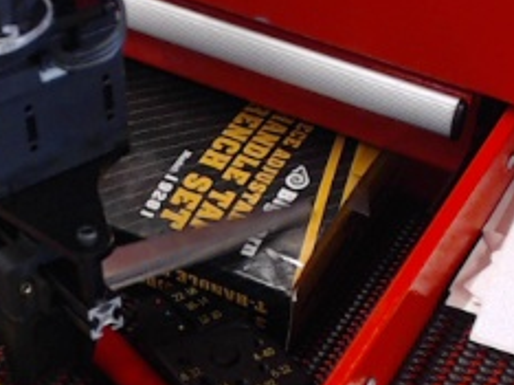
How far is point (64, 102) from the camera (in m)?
0.348
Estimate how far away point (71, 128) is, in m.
0.353
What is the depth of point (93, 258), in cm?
32.9
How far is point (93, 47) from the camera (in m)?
0.344
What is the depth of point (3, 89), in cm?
33.4
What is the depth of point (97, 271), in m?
0.337
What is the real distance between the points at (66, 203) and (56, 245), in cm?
1.7
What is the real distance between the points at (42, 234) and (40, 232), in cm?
0.1
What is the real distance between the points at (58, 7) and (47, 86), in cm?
2.0
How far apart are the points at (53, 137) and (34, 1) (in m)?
0.036
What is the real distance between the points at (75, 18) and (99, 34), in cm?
0.9
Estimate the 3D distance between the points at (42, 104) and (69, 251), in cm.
4.2
